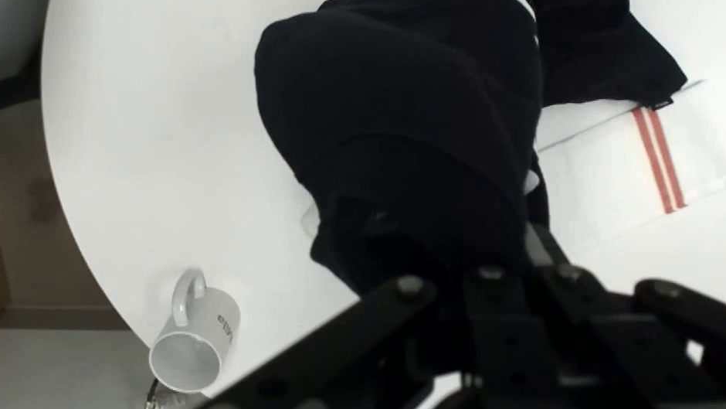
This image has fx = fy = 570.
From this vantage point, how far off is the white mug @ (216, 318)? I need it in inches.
About 26.9 in from the camera.
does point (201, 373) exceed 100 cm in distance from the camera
no
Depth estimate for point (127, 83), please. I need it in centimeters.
Depth: 64.0 cm.
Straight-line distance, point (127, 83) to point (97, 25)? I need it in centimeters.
Around 6.7 cm, point to point.
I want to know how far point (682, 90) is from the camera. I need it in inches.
Looks like 23.8 in.
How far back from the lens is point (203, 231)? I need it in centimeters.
Its depth is about 69.9 cm.
